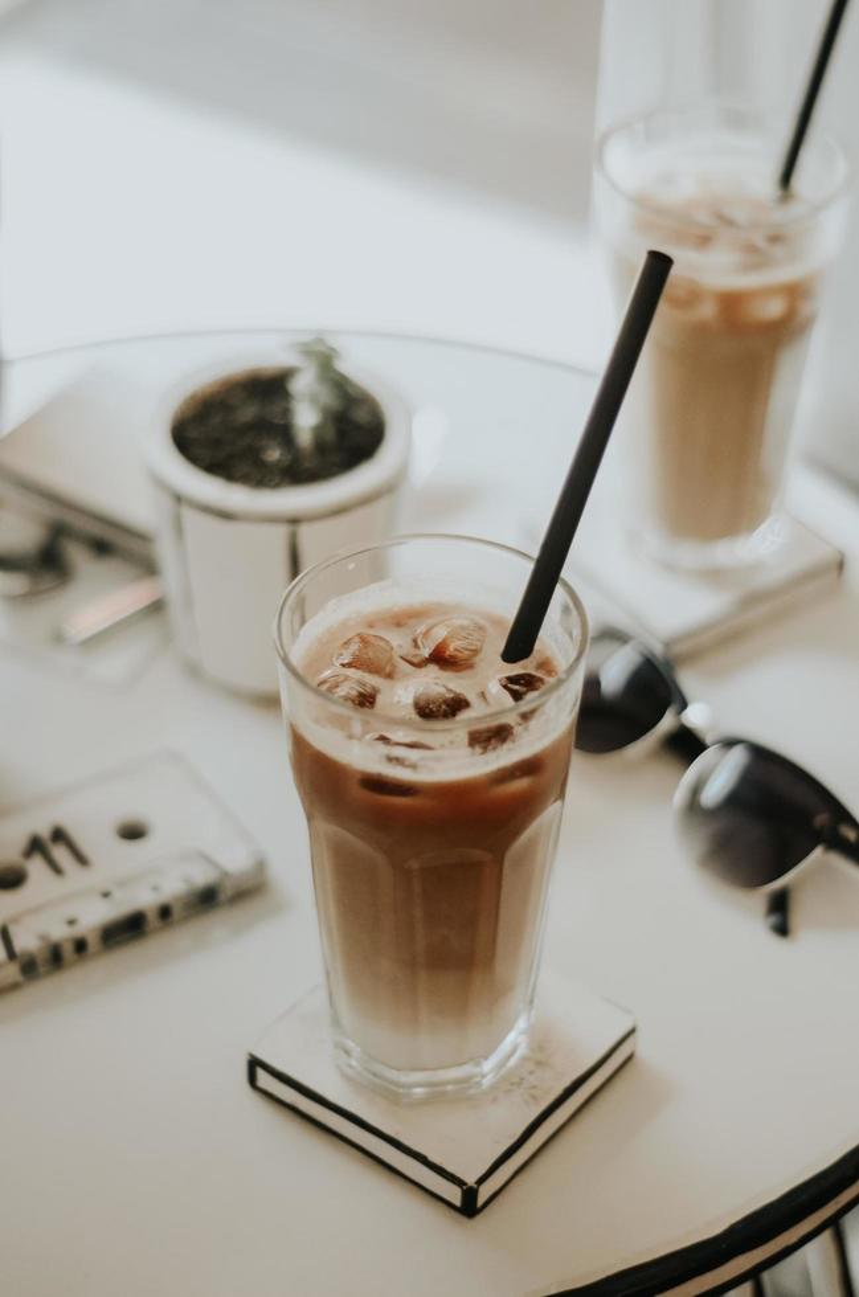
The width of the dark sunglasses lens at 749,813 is 2 in.
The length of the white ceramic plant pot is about 4 in.
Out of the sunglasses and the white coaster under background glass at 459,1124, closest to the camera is the white coaster under background glass.
